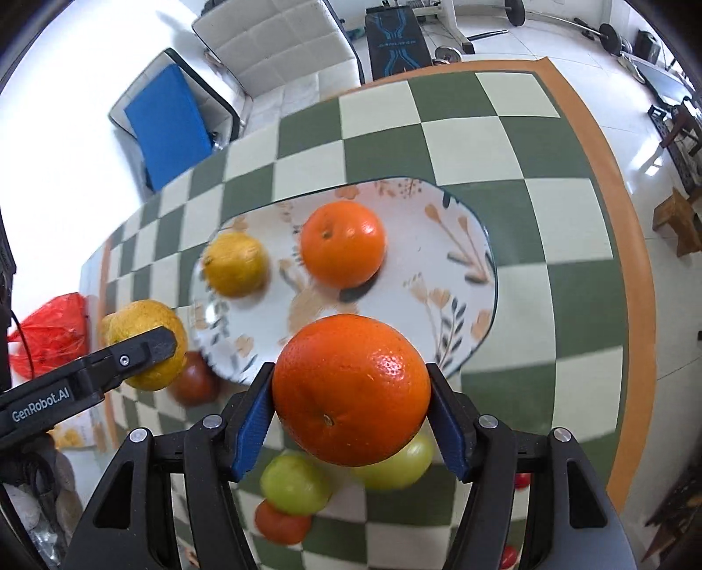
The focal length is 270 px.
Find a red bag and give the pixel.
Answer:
(51, 333)

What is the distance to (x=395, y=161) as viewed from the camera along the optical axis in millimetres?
217

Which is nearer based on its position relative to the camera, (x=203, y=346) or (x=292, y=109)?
(x=203, y=346)

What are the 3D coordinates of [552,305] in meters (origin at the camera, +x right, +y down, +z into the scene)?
(0.154, 0.006, 0.162)

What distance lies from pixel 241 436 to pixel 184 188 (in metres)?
0.392

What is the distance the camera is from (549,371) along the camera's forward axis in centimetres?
15.7

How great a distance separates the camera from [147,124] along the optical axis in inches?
23.37

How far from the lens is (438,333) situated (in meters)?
0.181

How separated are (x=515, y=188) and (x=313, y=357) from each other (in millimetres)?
206

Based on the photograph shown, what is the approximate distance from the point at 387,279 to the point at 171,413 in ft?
1.095

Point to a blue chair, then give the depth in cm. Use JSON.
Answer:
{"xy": [169, 121], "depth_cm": 59.9}

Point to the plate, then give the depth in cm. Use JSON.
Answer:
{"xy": [421, 281], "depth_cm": 19.1}

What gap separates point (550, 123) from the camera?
16.5 centimetres

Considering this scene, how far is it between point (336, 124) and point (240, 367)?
0.856 ft

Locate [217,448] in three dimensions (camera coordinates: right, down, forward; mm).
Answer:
(-38, 43, 62)

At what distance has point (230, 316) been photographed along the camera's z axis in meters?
0.250

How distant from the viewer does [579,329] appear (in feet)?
0.496

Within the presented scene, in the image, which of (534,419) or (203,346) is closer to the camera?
(534,419)

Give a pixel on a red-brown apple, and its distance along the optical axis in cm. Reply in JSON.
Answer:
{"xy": [193, 382], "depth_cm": 21.3}

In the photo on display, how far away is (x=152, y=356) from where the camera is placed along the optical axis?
0.109 m

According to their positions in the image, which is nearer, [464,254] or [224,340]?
[464,254]
